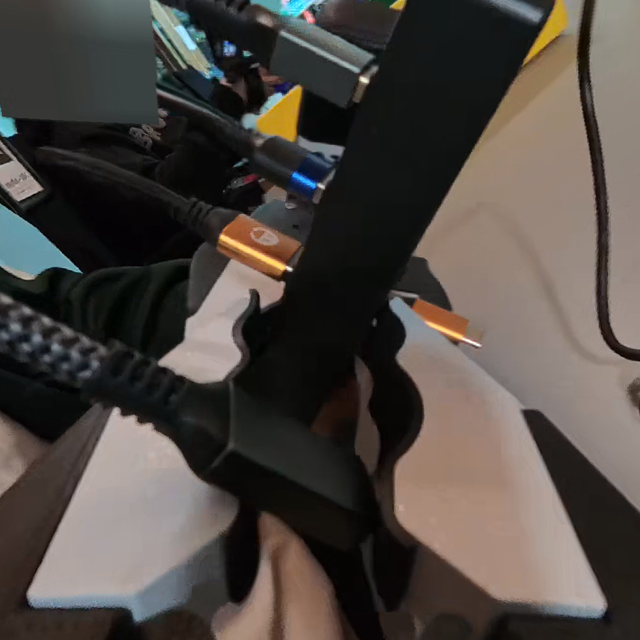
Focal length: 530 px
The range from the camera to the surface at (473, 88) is 8.9 cm.
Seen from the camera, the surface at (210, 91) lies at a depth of 111.5 cm.
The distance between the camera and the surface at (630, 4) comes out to 49.9 cm.
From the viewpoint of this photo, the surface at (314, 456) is 8.5 cm away.
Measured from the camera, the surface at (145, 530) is 6.9 cm away.
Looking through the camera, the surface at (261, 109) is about 113.2 cm away.
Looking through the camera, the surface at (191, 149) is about 108.9 cm away.
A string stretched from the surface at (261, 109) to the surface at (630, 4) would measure 76.9 cm.
